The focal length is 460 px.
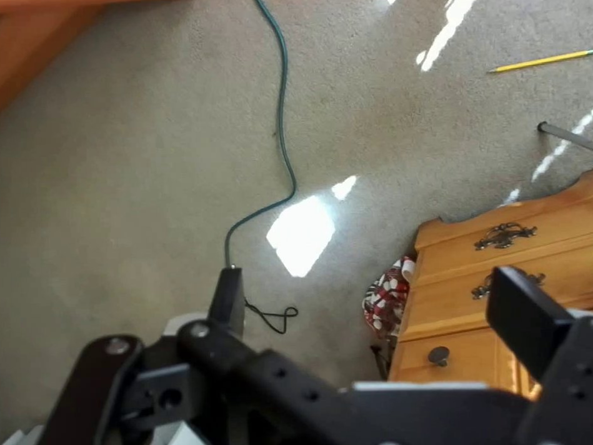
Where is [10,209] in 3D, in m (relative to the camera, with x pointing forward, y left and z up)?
(1.619, 1.028, 0.048)

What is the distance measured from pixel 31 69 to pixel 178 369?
1.220 m

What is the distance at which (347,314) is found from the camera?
4.110ft

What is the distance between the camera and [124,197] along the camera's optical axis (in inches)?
54.03

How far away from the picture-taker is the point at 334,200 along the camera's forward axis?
1.090 m

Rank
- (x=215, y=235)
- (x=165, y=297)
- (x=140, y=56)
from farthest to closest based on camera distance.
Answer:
(x=165, y=297) → (x=215, y=235) → (x=140, y=56)

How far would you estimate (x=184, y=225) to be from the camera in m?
1.334

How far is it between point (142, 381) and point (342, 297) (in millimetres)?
1144

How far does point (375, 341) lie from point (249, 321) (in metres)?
0.389

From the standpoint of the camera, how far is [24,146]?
4.713 feet

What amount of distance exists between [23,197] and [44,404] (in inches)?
50.20

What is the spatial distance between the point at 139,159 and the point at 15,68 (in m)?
0.385

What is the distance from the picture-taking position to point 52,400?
2227 mm

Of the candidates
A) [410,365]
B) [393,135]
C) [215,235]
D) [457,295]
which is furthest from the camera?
[215,235]

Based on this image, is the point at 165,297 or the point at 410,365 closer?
the point at 410,365

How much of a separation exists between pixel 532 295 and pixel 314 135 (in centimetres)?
91.7

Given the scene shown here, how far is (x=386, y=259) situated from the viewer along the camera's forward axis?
1.115 m

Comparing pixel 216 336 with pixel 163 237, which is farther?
pixel 163 237

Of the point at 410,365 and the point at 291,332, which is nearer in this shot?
the point at 410,365

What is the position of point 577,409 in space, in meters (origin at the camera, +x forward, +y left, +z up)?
(0.081, -0.049, -0.033)

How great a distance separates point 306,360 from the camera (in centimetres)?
140.8

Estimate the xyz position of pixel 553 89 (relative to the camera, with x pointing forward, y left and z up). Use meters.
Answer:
(0.814, -0.447, 0.232)

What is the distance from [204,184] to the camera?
4.026 feet
